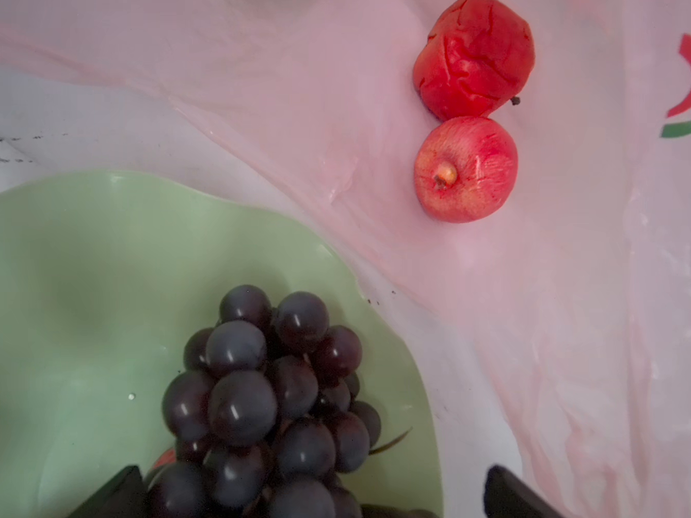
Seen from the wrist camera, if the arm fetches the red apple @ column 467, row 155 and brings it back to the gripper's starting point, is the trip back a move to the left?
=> Yes
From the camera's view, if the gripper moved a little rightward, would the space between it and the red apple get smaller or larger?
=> Smaller
